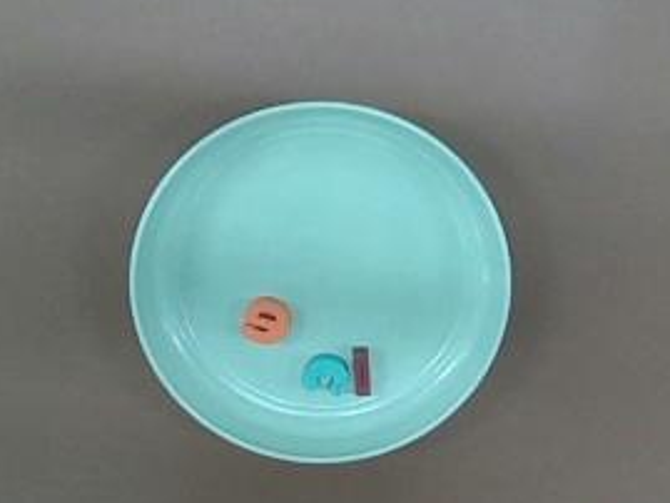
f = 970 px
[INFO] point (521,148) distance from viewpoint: 51 cm
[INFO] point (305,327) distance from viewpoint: 53 cm
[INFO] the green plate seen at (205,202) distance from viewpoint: 51 cm
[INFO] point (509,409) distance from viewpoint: 55 cm
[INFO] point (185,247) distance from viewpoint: 52 cm
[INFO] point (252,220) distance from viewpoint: 52 cm
